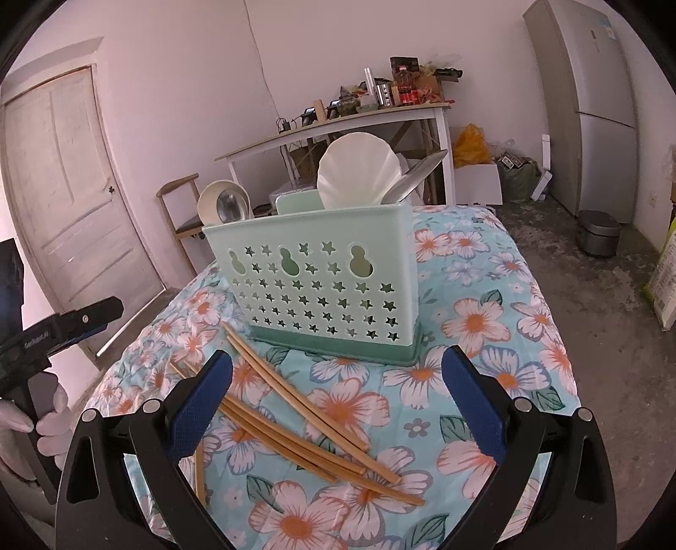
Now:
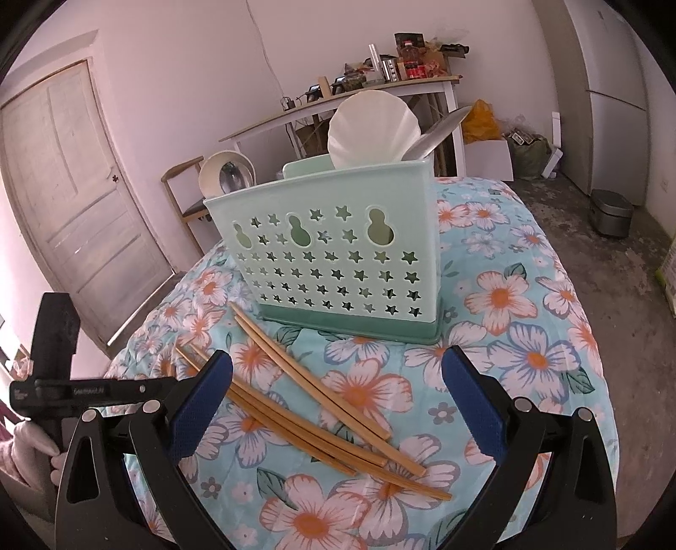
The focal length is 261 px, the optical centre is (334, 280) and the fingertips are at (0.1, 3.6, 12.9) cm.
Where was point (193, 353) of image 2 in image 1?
[187, 368]
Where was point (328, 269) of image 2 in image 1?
[314, 297]
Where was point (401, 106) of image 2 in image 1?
[384, 150]
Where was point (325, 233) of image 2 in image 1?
[311, 265]
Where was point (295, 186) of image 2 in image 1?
[286, 222]
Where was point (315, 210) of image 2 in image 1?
[304, 244]
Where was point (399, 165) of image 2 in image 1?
[378, 208]
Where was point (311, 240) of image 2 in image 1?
[299, 271]
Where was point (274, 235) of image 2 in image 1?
[266, 264]
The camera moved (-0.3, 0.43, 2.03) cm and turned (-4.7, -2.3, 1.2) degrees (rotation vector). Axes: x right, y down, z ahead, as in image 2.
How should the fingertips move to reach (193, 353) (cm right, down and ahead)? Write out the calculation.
Match in image 1: (187, 368)
Lens distortion: too large to triangulate
Depth by eye ≈ 24.6 cm
Right of the camera ≈ -15.4 cm
Down from the camera ≈ 7.9 cm
Offset = (right, down, depth) − fingertips = (-15.4, 7.9, 24.6) − (0.1, 3.6, 12.9) = (-15.5, 4.3, 11.7) cm
Between the fingers? no
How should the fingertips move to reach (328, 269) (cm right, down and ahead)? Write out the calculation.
Match in image 1: (314, 297)
Lens distortion: small
Corrected for the turn = (314, 297) rotated by (4.7, 2.3, -1.2) degrees = (325, 276)
Parallax in y = 276 − 269 = 7 px, too small to triangulate
Depth by eye ≈ 19.0 cm
Right of the camera = (x − centre x) × depth / focal length = (328 − 334) × 19.0 / 261 = -0.4 cm
Down from the camera = (y − centre y) × depth / focal length = (269 − 280) × 19.0 / 261 = -0.8 cm
Offset = (right, down, depth) − fingertips = (-0.4, -0.8, 19.0) − (0.1, 3.6, 12.9) = (-0.5, -4.4, 6.1) cm
Between the fingers? no
